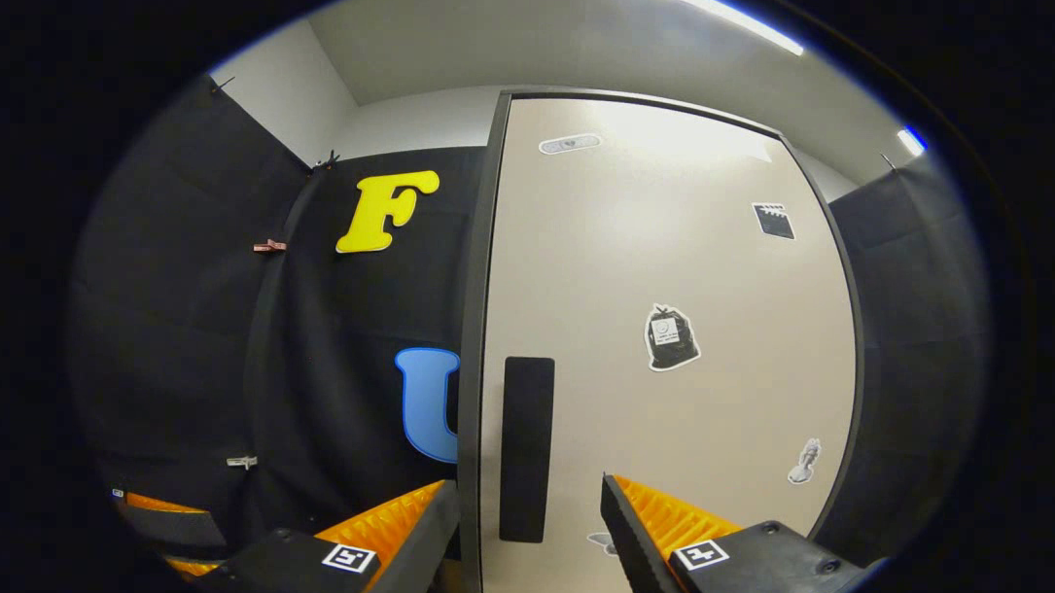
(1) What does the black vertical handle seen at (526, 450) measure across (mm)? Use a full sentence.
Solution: A grasp on the black vertical handle seen at (526, 450) requires a jaw opening of about 35 mm.
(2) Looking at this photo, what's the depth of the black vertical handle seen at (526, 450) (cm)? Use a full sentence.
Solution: The camera is separated from the black vertical handle seen at (526, 450) by 19.9 cm.
